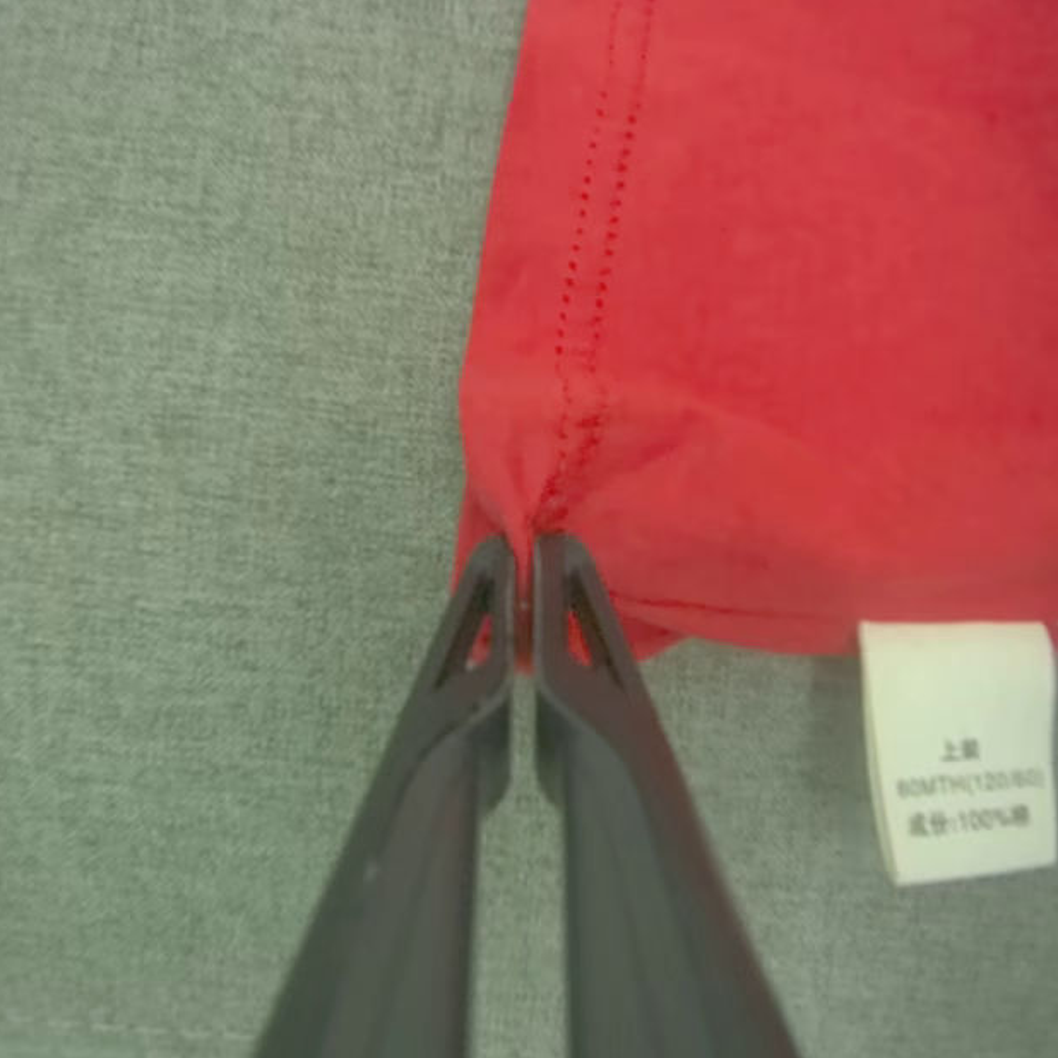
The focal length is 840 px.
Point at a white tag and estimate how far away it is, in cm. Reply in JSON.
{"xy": [959, 678], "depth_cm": 11.3}
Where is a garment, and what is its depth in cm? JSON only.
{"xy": [1041, 293], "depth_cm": 12.1}
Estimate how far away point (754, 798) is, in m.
0.12
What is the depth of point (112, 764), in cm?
11.5
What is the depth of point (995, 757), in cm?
11.0
